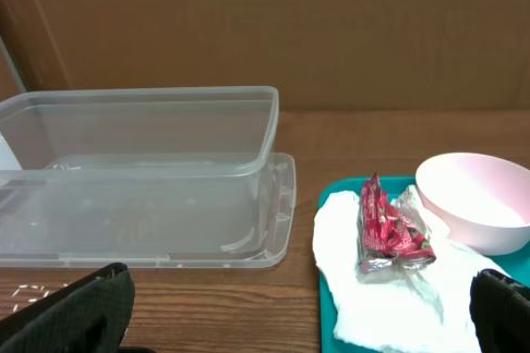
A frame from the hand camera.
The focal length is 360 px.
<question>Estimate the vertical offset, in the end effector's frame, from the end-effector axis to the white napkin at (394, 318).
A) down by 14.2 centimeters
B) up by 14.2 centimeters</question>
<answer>A) down by 14.2 centimeters</answer>
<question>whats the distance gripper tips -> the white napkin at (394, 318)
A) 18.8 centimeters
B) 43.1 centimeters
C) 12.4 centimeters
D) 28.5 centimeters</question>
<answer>A) 18.8 centimeters</answer>
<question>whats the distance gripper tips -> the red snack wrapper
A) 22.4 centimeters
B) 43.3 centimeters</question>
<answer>A) 22.4 centimeters</answer>
